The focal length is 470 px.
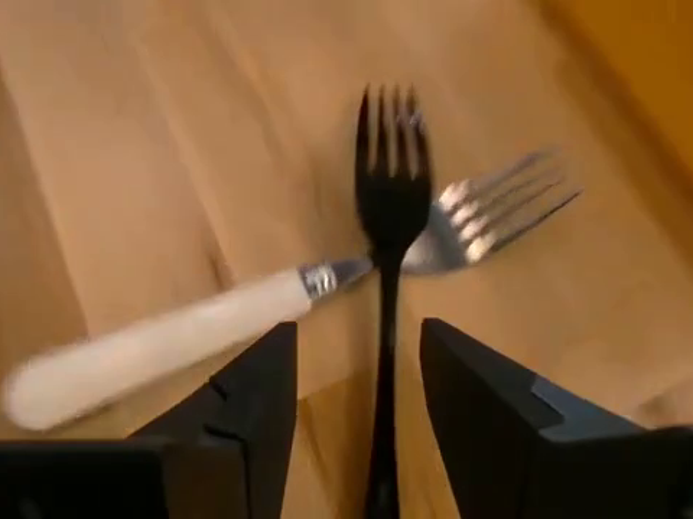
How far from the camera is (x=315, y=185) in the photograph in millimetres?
149

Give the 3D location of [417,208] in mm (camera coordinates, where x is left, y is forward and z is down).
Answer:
(-22, 146, -16)

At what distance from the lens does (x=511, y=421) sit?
66 millimetres

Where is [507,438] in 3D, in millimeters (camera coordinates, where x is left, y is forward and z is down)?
(-23, 67, 25)

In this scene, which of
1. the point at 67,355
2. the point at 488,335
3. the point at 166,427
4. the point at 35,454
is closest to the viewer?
the point at 35,454

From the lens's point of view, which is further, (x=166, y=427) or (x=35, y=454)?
(x=166, y=427)

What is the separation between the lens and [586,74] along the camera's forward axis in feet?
0.569

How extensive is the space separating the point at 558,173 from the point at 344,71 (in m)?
0.080

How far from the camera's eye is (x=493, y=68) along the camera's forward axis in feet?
0.556

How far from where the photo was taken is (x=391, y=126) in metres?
0.157

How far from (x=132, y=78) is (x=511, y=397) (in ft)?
0.491

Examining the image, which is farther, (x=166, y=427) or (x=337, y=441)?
(x=337, y=441)

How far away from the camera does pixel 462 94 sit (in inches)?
6.50

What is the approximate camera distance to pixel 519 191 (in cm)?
15.7

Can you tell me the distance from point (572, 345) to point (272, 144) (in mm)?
112

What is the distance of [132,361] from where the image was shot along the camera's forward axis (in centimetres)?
12.0

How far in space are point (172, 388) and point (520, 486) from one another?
0.311 ft

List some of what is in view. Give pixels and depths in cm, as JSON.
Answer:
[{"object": "white-handled fork", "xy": [165, 346], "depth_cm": 12.3}]
